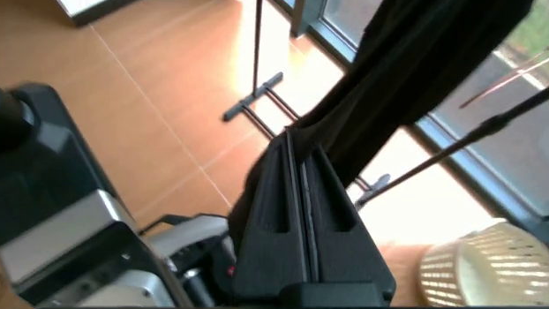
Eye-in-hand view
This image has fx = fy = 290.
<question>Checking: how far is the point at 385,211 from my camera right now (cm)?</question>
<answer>approximately 129.9 cm</answer>
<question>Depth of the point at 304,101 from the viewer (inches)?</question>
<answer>approximately 58.0 in</answer>
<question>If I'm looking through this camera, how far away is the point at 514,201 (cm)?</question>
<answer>approximately 129.4 cm</answer>
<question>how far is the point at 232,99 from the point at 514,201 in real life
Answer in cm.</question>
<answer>approximately 139.7 cm</answer>
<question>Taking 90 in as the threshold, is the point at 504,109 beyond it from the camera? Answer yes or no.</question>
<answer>no</answer>
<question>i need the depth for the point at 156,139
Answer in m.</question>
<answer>approximately 1.365 m</answer>
